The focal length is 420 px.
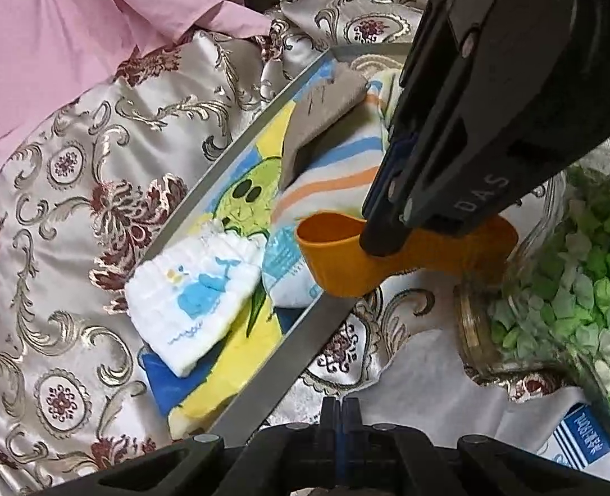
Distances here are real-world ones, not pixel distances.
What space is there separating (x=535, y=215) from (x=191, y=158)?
384 mm

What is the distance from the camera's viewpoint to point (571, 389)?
13.9 centimetres

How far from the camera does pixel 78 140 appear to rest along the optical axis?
1.573 ft

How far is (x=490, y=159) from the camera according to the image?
8.4 cm

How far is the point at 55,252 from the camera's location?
0.426m

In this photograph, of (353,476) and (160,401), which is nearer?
(353,476)

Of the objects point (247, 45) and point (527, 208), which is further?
point (247, 45)

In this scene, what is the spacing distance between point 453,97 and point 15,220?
0.544 metres

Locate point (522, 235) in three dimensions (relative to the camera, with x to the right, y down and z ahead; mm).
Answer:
(101, -8, 180)

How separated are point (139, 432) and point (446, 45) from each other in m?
0.330

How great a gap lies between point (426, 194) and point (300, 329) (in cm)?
15.5

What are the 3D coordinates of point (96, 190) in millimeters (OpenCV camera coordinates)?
(-243, -73, 448)

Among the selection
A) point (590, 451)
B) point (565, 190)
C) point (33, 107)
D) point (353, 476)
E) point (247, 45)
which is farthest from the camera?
point (33, 107)

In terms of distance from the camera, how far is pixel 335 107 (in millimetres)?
272

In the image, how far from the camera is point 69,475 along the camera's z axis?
0.301 m

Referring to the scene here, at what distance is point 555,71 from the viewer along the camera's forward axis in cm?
6.1

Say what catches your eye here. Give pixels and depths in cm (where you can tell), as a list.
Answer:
- blue-white packet (588, 443): 12.7 cm
- grey cloth (443, 387)

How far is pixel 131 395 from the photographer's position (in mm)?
345
